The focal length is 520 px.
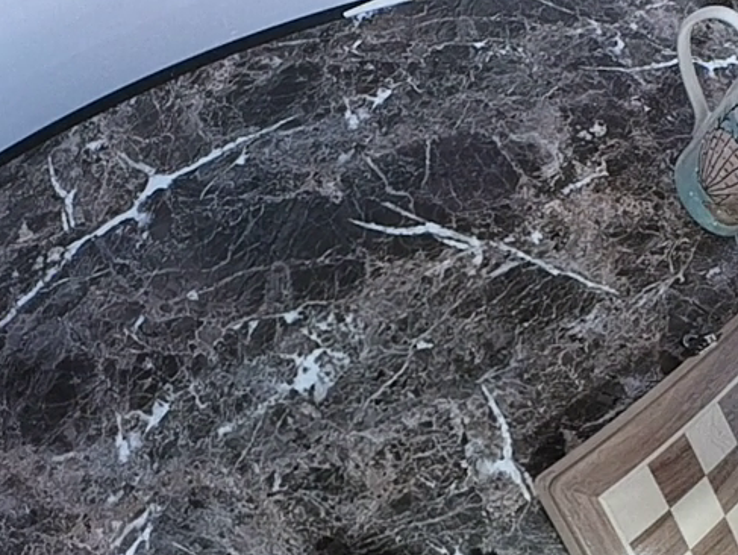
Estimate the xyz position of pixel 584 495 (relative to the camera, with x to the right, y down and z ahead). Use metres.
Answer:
(0.108, 0.108, 0.229)

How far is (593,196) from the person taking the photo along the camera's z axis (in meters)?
0.324

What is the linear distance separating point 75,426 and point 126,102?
0.763ft

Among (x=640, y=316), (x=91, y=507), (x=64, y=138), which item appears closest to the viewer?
(x=91, y=507)

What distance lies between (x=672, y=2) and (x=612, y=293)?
0.341m

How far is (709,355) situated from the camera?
255mm

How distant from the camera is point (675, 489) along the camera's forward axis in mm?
231

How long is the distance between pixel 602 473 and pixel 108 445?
271 mm

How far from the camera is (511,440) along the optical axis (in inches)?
10.61

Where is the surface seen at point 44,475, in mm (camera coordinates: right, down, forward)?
(-195, 116, 254)

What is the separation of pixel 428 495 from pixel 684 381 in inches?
6.15

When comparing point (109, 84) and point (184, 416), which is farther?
point (109, 84)

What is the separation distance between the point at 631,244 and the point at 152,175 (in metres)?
0.320

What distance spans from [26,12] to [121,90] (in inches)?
4.13

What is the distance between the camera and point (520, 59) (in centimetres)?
36.5

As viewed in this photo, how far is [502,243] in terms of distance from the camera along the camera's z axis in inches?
12.20

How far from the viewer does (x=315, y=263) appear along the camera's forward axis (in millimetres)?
303

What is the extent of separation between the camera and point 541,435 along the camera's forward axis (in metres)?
0.270

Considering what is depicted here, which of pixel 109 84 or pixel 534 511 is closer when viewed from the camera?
pixel 534 511

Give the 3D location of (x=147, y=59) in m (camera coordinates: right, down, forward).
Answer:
(-0.171, -0.170, 0.357)

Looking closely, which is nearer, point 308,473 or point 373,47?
point 308,473

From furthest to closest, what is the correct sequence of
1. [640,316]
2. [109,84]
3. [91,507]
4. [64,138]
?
1. [109,84]
2. [64,138]
3. [640,316]
4. [91,507]

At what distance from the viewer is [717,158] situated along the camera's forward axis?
0.274 metres
